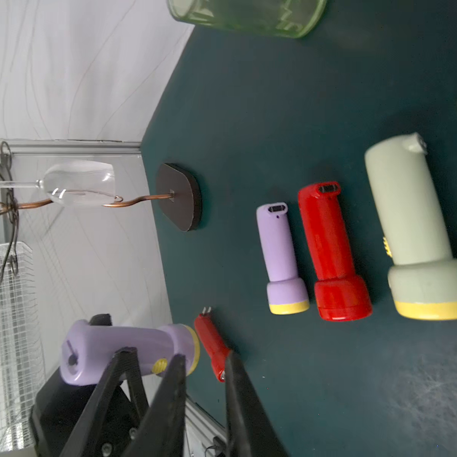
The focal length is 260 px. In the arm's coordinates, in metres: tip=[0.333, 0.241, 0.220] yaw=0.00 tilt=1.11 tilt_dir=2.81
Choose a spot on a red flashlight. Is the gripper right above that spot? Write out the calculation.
Red flashlight: at (340, 289)
Where the gripper would land: (419, 285)
Error right in the picture ≈ -0.058 m
Error up in the picture ≈ -0.026 m
Picture right, in the arm's axes = (cos(yaw), sin(yaw)) = (cos(0.00), sin(0.00)) = (1.000, 0.000)
Picture up, in the arm's axes = (-sin(yaw), cos(yaw)) = (0.000, 1.000)
Move = error right × picture right + error up × picture up = -0.058 × (1.000, 0.000) + (-0.026) × (0.000, 1.000) = (-0.058, -0.026) m
Goal = tip + move = (0.333, 0.241) + (-0.058, -0.026) = (0.275, 0.215) m
Length of the move = √((-0.058)² + (-0.026)²) = 0.064 m
Lined up (within 0.02 m)? 0.064 ≥ 0.02, so no
